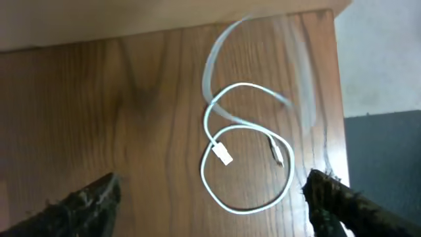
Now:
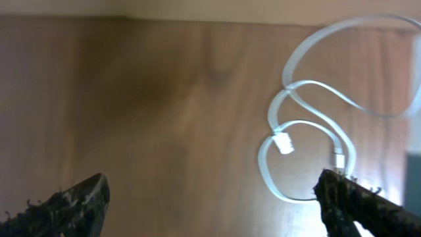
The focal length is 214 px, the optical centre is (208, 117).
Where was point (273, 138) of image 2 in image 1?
[212, 149]
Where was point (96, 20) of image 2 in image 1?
[1, 54]
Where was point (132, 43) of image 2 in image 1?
[47, 73]
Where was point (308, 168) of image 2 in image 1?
[253, 172]
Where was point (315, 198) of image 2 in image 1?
[266, 201]
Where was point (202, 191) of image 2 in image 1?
[151, 217]
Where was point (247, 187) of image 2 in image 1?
[195, 204]
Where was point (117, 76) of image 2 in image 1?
[38, 112]
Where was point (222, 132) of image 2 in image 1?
[159, 151]
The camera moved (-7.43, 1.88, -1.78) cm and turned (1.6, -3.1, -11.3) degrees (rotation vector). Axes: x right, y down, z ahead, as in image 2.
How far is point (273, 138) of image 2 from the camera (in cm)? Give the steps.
Match in image 1: (212, 149)
Lens distortion: small
Corrected for the turn = (212, 149) rotated by (-1.6, 3.1, 11.3) degrees = (217, 156)
Shift in x = 217 - 273 = -56 px
Pixels from centre = 217 - 208 = 9 px
Depth = (focal length · move right - pixels from centre · move ahead) / shift = (214 · (-7.43) - 9 · (-1.78)) / (-56) = (-1590.02 - (-16.02)) / (-56) = -1574 / (-56) = 28.1 cm
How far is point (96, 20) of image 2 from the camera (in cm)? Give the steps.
Match in image 1: (1, 54)
Lens distortion: small
Corrected for the turn = (1, 54) rotated by (-1.6, 3.1, 11.3) degrees = (39, 27)
Shift in x = 39 - 96 = -57 px
Pixels from centre = 39 - 208 = -169 px
Depth = (focal length · move right - pixels from centre · move ahead) / shift = (214 · (-7.43) - (-169) · (-1.78)) / (-57) = (-1590.02 - 300.82) / (-57) = -1890.84 / (-57) = 33.2 cm
